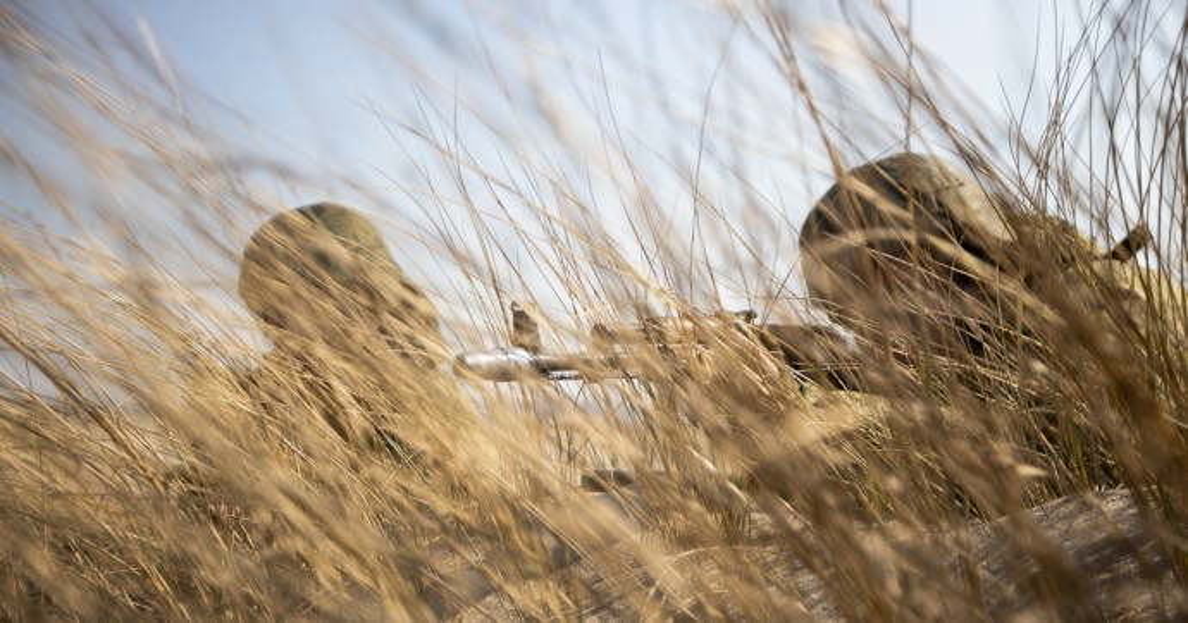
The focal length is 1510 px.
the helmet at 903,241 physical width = 0.27 meters
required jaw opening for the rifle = 0.06 meters
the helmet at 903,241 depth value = 1.93 meters
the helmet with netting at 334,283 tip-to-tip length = 0.28 meters
